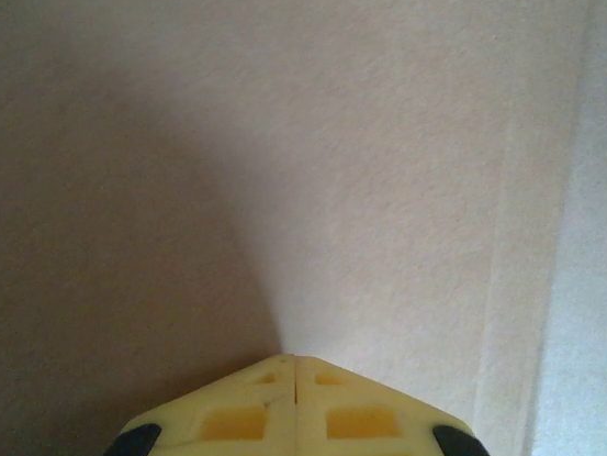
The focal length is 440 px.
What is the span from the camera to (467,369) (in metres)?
0.156

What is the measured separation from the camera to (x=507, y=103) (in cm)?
14.2

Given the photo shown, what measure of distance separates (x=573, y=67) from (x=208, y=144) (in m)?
0.155

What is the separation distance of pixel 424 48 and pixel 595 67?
0.366 feet

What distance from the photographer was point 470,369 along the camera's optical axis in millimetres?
157

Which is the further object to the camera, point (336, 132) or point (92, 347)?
point (336, 132)

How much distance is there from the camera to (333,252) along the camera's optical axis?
106mm

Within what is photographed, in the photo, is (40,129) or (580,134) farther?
(580,134)

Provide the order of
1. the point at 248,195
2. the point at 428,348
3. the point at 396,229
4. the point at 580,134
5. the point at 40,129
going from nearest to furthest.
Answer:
the point at 40,129 → the point at 248,195 → the point at 396,229 → the point at 428,348 → the point at 580,134

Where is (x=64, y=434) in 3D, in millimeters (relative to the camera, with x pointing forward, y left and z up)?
(74, 42, -36)

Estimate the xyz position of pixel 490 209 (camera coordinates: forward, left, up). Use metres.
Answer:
(0.148, -0.063, 0.006)

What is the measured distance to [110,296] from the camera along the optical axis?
0.074m

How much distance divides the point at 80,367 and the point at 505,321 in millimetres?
144

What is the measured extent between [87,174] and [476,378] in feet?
0.486

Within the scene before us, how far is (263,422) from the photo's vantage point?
2.78 inches

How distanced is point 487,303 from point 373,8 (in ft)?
0.358

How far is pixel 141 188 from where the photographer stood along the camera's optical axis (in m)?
0.074

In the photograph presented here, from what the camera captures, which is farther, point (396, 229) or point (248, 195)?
point (396, 229)

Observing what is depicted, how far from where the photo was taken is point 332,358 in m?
0.113

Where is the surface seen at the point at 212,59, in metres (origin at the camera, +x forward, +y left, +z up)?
(0.077, 0.016, 0.030)

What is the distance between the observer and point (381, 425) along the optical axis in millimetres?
72

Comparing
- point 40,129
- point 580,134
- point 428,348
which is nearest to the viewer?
point 40,129

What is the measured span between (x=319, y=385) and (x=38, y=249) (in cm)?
5.2
